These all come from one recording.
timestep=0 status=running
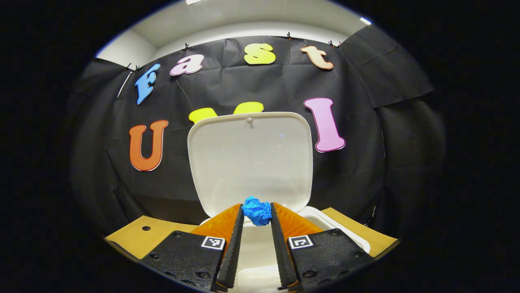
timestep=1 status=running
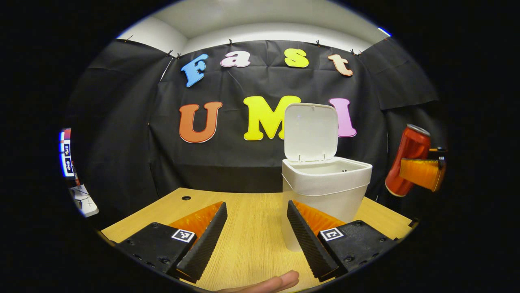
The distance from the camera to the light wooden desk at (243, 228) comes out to 36.1 cm.
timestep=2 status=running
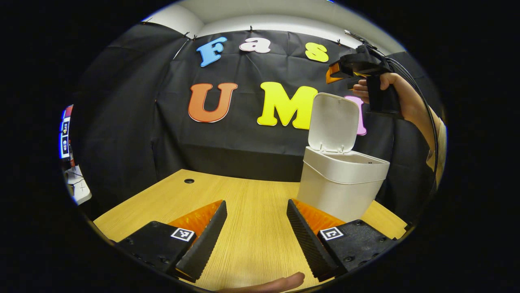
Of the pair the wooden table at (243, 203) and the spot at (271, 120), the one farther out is the spot at (271, 120).
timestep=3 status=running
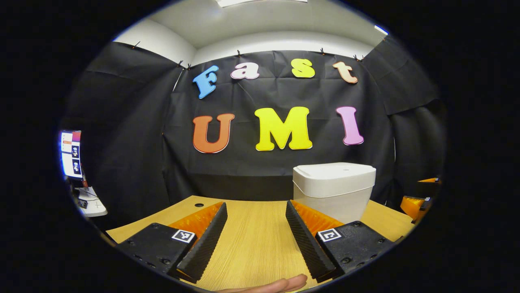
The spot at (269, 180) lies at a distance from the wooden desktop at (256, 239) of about 37.2 cm.
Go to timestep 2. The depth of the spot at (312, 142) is 34.5 cm.
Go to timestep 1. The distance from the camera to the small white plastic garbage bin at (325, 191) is 18.1 cm.
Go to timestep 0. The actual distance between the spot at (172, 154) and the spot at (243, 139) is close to 45.1 cm.
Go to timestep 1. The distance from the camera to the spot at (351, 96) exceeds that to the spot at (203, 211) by 51.8 cm.
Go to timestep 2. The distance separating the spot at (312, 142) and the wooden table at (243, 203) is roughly 33.1 cm.
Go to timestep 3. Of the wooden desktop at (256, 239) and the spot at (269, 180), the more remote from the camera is the spot at (269, 180).
